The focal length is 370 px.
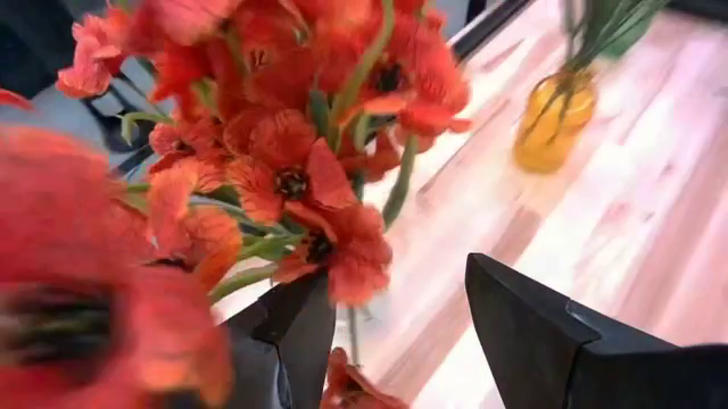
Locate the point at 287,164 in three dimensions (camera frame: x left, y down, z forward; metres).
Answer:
(0.022, -0.012, 0.101)

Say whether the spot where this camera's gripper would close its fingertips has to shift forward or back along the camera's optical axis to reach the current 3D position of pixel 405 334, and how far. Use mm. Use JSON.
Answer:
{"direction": "forward", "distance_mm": 235}

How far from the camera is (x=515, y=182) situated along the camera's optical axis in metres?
0.429

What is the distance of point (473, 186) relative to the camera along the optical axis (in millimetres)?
430

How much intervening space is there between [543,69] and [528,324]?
1.833ft

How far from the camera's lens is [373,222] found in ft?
0.338

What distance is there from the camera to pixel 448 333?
0.342 m

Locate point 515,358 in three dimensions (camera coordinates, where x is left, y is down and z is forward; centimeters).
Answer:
(-3.1, 3.2, 7.8)

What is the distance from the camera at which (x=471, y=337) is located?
13.34 inches

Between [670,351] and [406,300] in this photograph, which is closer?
[670,351]

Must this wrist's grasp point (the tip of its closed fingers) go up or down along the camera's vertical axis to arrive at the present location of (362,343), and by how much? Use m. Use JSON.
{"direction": "down", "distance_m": 0.107}

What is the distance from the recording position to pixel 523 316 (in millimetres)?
74

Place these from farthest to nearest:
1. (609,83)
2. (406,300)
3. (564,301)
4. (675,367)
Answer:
(609,83) → (406,300) → (564,301) → (675,367)

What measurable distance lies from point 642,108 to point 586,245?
0.777ft

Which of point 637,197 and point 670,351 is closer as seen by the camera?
point 670,351

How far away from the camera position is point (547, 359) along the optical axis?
0.066m

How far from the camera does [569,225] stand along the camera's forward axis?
1.293 ft

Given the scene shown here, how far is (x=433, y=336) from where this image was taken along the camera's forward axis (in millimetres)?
341

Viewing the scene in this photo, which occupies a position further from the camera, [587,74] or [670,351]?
[587,74]

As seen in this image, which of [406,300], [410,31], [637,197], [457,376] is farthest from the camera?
[637,197]

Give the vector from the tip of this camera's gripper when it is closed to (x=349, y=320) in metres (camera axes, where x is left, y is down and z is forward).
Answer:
(0.027, 0.090, 0.247)

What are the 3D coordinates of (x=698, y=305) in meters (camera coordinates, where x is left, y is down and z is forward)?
(-0.309, 0.090, 0.339)

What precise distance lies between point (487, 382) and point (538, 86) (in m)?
0.289

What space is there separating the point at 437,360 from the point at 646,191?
12.04 inches

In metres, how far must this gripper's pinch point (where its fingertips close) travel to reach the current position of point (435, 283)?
0.272

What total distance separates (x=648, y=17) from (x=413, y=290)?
494mm

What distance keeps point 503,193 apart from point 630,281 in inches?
5.88
